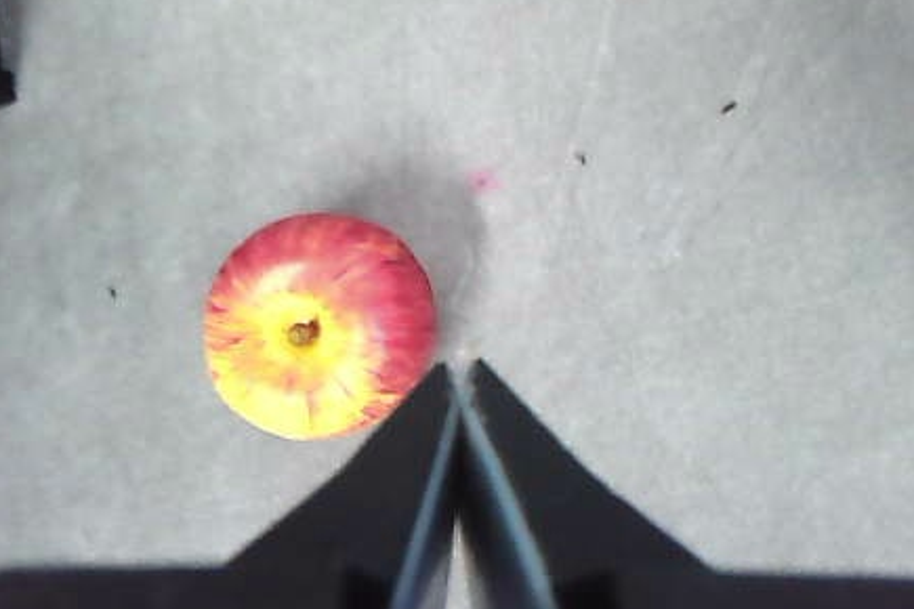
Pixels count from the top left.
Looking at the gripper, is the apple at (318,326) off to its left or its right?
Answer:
Left, no doubt.
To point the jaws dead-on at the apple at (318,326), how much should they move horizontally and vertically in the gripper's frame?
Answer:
The gripper should go 45 mm left and 71 mm down.
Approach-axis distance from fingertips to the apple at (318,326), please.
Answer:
The apple at (318,326): 146 mm.
